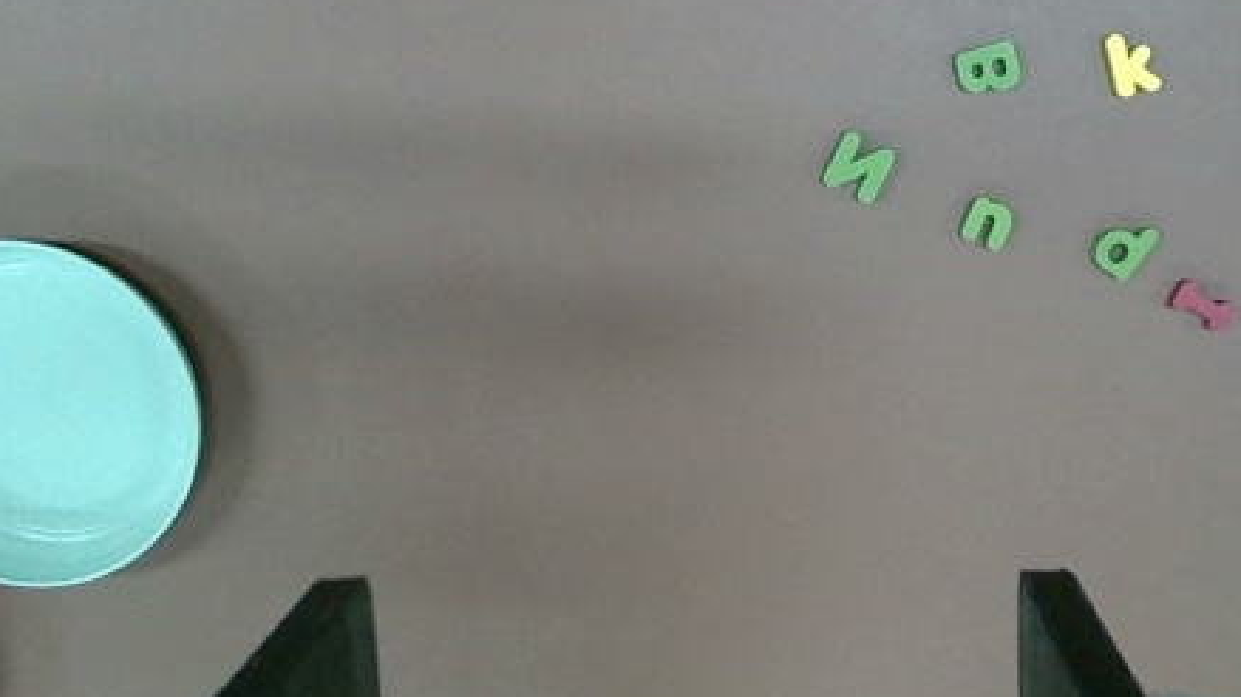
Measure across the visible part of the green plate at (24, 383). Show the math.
Real size ≈ 19.4 cm
Opposite edges: (29, 245), (29, 585)
Apparent size = 585 - 245 = 340 px
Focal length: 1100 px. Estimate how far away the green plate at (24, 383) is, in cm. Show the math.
Depth = focal length × real size / apparent size = 1100 × 19.4 / 340 = 62.8 cm
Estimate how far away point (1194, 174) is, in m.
0.584
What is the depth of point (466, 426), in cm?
61.8
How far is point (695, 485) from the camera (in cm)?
61.8
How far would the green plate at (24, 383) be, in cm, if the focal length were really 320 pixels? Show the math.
Depth = focal length × real size / apparent size = 320 × 19.4 / 340 = 18.3 cm
